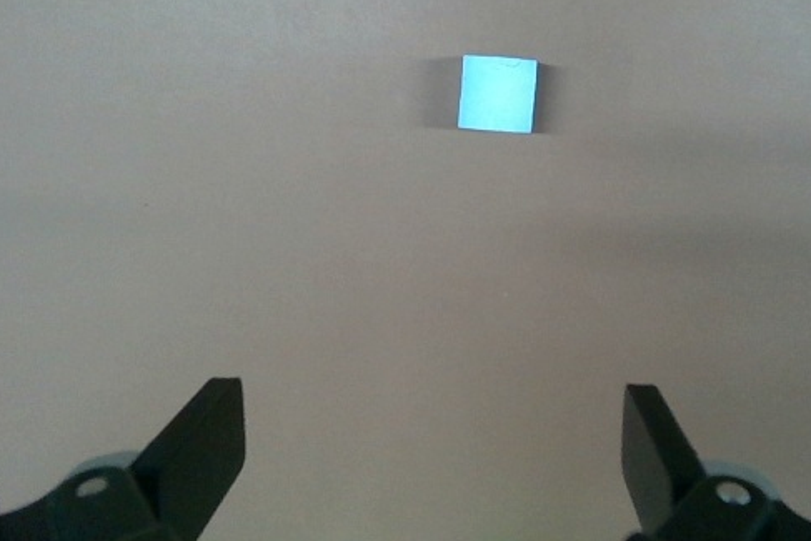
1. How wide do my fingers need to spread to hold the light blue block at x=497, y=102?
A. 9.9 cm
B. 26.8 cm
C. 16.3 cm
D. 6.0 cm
D.
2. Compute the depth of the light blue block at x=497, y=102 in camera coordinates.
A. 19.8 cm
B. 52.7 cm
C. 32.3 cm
B.
